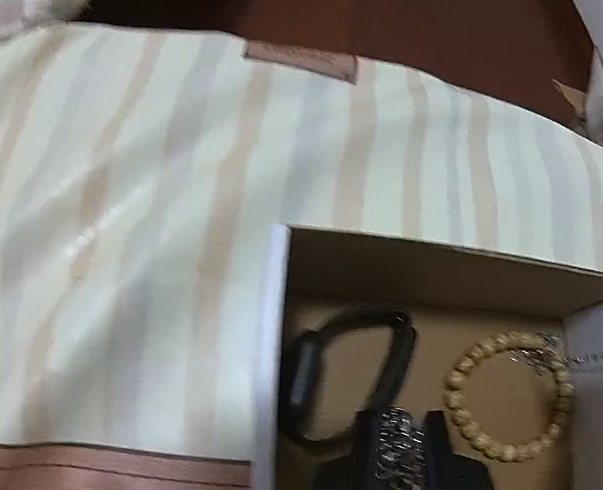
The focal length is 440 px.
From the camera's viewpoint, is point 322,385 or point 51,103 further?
point 51,103

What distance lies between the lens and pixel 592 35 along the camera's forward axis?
1.02 m

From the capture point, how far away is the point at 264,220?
21.3 cm

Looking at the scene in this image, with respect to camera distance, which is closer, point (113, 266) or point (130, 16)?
point (113, 266)

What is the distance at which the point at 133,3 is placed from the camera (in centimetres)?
88.8

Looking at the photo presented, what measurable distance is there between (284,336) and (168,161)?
111mm

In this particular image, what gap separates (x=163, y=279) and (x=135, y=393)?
52 millimetres

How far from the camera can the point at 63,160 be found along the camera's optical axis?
0.702 ft

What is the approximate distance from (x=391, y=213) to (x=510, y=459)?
0.14 meters

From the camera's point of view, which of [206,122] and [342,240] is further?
[206,122]

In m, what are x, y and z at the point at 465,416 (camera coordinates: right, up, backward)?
(0.078, -0.082, -0.186)

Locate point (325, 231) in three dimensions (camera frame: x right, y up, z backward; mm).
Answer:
(8, 4, -145)

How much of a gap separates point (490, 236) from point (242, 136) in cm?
15.1

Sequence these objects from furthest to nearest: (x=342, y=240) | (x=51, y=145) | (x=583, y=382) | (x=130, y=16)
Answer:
(x=130, y=16) > (x=51, y=145) > (x=583, y=382) > (x=342, y=240)

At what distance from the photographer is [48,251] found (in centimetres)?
19.4

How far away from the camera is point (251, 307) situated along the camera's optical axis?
19.9 centimetres

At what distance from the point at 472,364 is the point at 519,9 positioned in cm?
137.8

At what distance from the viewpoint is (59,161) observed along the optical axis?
0.21 meters

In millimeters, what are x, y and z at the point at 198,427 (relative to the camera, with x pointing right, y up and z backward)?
(-48, -78, -177)

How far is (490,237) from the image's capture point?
23.4 centimetres

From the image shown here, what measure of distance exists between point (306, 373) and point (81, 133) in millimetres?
184

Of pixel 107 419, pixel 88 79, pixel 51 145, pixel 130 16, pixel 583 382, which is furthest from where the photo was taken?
pixel 130 16

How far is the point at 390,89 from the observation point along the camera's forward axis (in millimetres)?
263
